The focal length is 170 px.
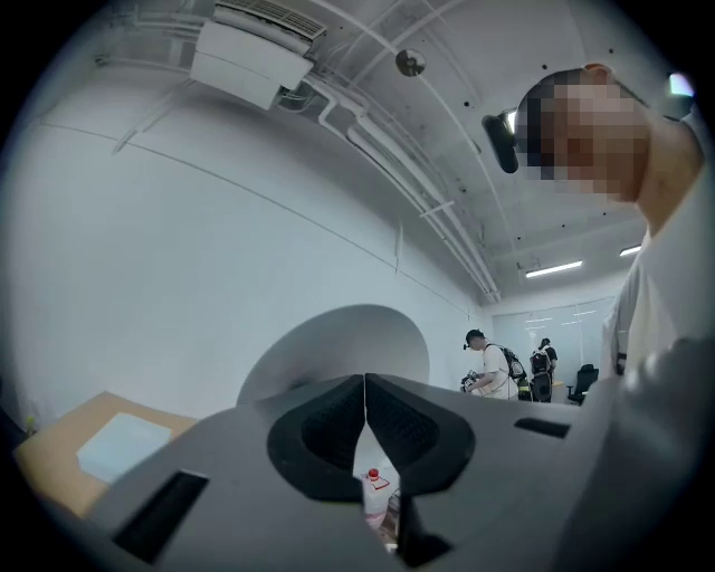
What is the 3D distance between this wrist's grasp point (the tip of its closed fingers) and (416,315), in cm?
191.6

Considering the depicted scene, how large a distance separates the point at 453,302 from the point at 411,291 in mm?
1357

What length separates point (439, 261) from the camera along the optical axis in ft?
8.742

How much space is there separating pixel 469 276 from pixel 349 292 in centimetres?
387.4

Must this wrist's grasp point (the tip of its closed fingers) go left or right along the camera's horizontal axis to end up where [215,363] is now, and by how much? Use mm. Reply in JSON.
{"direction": "left", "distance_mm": 766}

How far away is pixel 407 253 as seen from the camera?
201.8 cm

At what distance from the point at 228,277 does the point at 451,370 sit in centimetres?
301.6

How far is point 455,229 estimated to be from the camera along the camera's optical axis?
2.091 metres

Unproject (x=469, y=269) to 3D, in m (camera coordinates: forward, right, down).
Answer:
(2.668, 1.930, -0.355)

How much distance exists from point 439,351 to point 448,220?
177.0cm

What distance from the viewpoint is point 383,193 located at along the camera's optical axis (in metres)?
1.955

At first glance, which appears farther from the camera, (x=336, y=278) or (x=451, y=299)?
(x=451, y=299)

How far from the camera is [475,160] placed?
1.809 meters

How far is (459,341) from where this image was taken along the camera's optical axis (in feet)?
8.956

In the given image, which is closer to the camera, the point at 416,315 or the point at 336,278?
the point at 336,278

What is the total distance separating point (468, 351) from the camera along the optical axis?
9.930 ft

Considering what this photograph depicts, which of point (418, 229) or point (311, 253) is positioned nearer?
point (311, 253)

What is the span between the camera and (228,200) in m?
0.830

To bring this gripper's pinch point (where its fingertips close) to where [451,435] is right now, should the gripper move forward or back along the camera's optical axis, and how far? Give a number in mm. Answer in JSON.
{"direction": "back", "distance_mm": 60}

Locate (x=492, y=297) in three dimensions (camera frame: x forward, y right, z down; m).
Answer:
(3.658, 3.349, 0.201)

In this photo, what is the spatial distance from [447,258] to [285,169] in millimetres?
2928

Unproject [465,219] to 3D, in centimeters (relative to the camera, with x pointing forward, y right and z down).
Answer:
(246.6, 177.2, -119.2)

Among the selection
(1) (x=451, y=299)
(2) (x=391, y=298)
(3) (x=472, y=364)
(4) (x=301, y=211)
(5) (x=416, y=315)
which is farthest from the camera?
(3) (x=472, y=364)

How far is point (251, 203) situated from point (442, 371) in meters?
2.854

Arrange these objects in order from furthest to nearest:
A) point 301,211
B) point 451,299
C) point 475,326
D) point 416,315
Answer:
point 475,326, point 451,299, point 416,315, point 301,211

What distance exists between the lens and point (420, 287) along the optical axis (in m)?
2.075

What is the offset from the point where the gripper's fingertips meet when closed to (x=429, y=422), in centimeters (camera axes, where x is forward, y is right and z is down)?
(-5.2, 2.1, 0.3)
